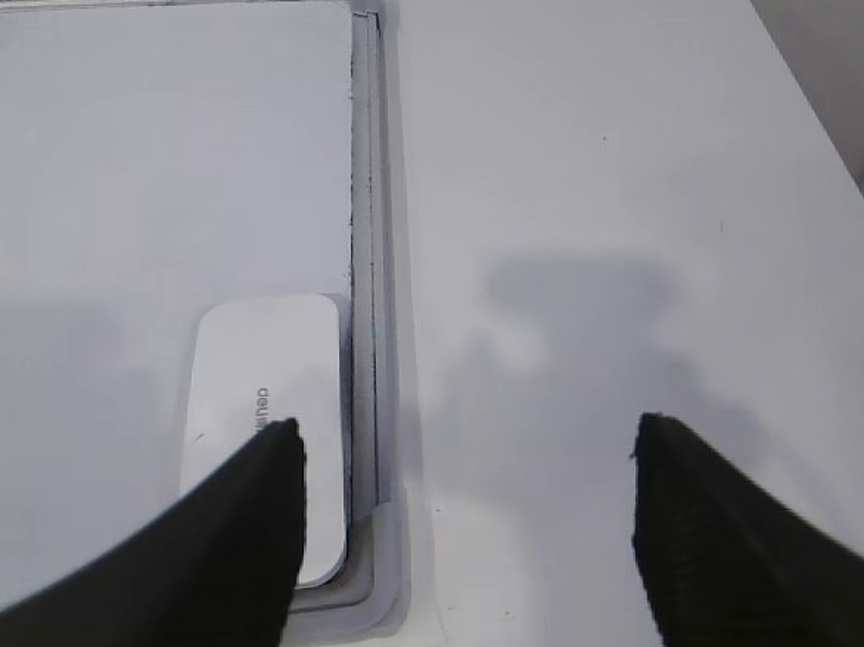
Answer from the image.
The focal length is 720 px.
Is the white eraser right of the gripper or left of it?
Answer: Left.
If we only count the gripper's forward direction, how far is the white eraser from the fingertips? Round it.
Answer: 0.17 metres.
